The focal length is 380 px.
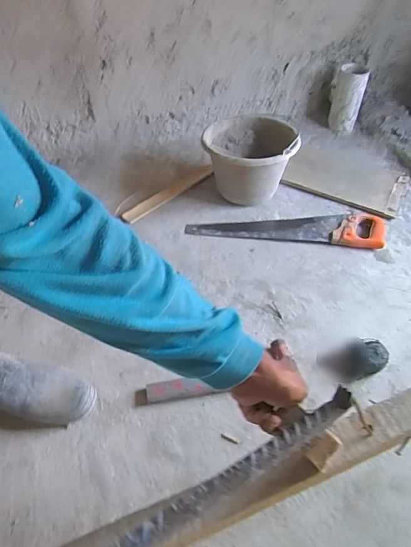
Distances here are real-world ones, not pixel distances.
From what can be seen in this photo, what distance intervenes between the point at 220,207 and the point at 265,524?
2.334 feet

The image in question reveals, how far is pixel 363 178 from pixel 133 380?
2.785 feet

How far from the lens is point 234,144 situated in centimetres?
105.7

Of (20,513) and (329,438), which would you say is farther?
(20,513)

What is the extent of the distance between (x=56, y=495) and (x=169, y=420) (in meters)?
0.203

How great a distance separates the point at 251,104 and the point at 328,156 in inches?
11.46

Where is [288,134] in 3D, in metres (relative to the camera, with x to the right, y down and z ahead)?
(0.216, -0.363, 1.001)

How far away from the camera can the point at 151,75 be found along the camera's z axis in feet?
3.402

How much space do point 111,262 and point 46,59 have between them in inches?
34.83

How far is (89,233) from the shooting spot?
255mm

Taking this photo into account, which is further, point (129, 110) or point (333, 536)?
point (129, 110)

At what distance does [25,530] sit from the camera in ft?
1.834

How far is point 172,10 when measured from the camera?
36.84 inches

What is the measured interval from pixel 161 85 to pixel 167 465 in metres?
0.943

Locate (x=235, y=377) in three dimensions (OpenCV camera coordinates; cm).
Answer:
(2.8, 10.0, 36.8)

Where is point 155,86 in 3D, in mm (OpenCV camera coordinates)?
(-139, -517, 1061)

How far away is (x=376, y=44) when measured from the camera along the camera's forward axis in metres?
1.162

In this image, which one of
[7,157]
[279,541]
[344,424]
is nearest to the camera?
[7,157]

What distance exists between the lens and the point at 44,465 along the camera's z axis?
2.014 feet

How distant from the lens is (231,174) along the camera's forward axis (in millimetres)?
964

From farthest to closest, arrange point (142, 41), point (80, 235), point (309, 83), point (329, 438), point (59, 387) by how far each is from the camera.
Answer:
point (309, 83)
point (142, 41)
point (59, 387)
point (329, 438)
point (80, 235)

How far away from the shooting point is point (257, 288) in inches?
33.51

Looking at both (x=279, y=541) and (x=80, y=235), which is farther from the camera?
(x=279, y=541)
